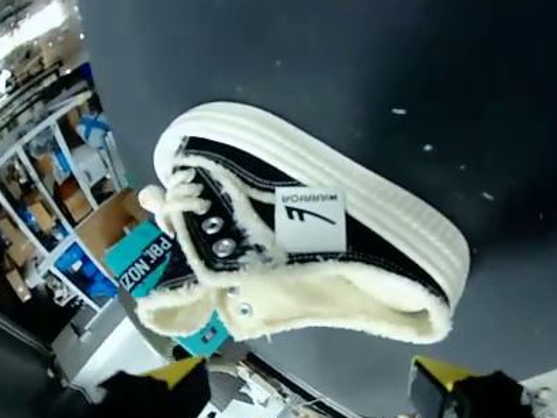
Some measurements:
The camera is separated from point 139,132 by 364 millimetres.
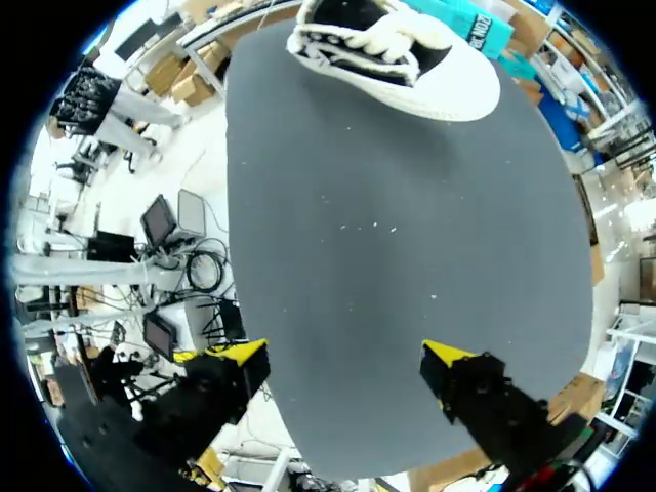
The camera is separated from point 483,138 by 255 millimetres.
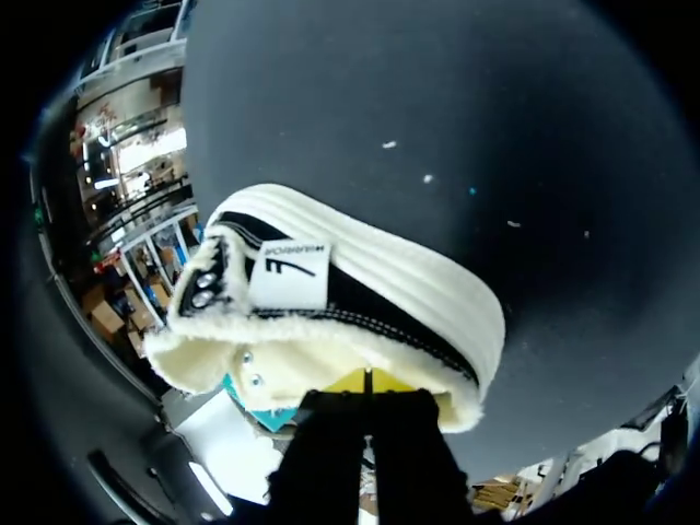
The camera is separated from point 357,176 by 110 millimetres.
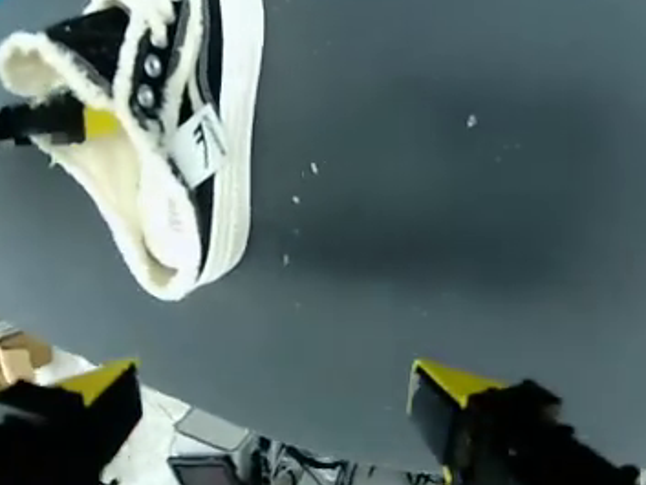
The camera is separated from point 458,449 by 73 millimetres.
